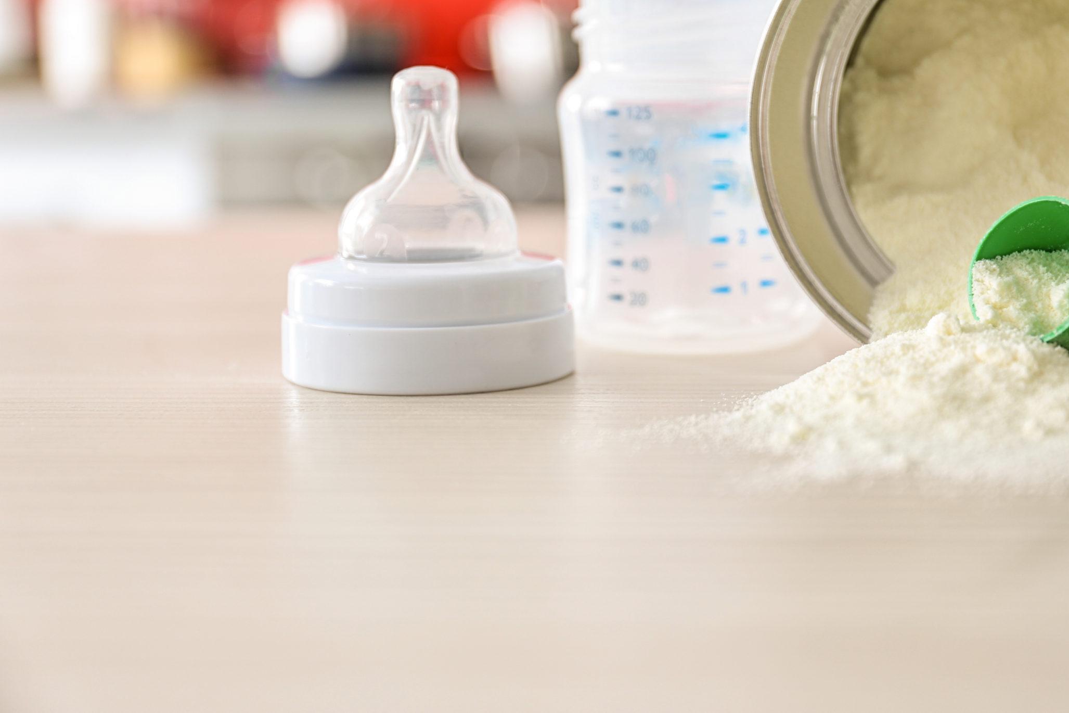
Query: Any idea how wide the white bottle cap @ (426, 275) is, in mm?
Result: 59 millimeters
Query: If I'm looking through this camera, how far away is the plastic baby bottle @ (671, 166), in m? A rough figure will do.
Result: 0.46 meters
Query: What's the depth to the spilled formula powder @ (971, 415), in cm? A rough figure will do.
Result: 36 centimeters
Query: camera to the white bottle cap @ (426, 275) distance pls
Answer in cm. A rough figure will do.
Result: 40 centimeters
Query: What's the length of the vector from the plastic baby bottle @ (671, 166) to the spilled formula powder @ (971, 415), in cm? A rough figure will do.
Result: 12 centimeters
